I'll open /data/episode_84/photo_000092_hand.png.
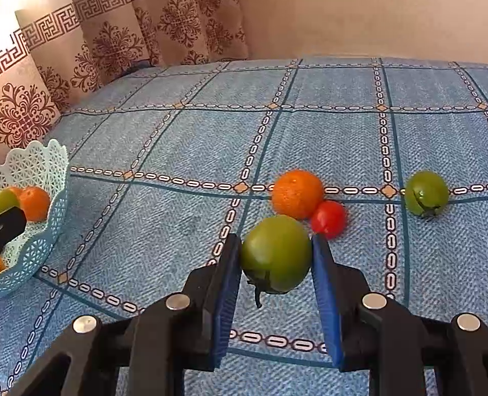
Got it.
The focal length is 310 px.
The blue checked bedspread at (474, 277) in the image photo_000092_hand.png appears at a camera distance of 16.3 cm.
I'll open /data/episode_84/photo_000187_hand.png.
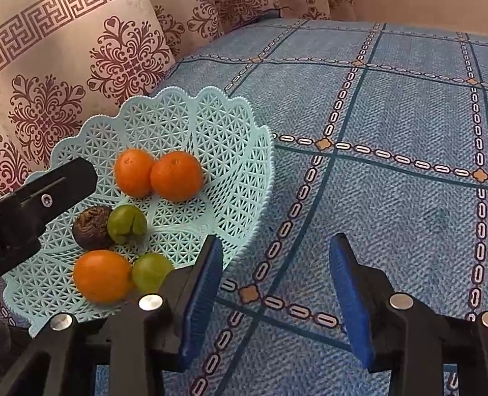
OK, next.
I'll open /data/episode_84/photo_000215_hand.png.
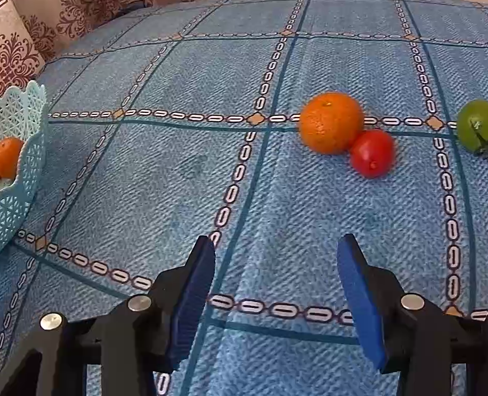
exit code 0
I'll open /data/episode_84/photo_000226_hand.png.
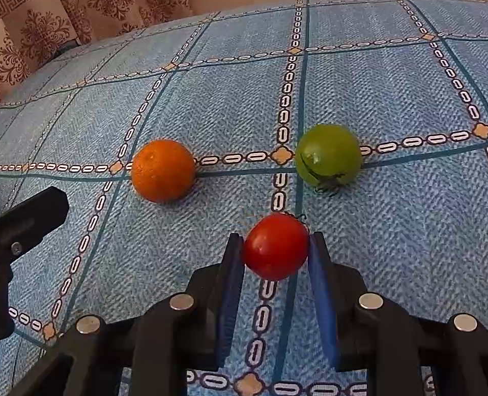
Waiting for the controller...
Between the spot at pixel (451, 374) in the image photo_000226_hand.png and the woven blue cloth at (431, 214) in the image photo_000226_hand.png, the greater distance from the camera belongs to the woven blue cloth at (431, 214) in the image photo_000226_hand.png.
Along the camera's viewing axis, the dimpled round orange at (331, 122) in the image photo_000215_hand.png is 16.4 cm out.
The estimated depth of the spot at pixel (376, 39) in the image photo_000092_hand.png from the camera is 88.0 cm.
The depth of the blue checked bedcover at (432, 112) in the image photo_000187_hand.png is 22.7 cm.
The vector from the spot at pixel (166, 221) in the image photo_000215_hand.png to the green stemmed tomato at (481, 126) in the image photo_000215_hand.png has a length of 19.5 cm.
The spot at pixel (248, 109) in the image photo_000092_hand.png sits 35.9 cm from the camera.
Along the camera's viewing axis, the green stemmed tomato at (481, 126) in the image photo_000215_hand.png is 14.0 cm out.
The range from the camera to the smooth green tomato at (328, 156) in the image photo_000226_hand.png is 14.6 cm.
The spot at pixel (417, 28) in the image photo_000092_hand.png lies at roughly 79.6 cm from the camera.
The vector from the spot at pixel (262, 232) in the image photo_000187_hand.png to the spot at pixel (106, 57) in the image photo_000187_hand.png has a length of 31.1 cm.
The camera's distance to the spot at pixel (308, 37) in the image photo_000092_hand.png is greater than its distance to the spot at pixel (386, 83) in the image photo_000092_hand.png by 61.8 cm.
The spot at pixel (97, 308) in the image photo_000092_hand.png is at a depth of 21.2 cm.
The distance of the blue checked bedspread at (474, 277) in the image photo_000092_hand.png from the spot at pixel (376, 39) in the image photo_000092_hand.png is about 96.8 cm.
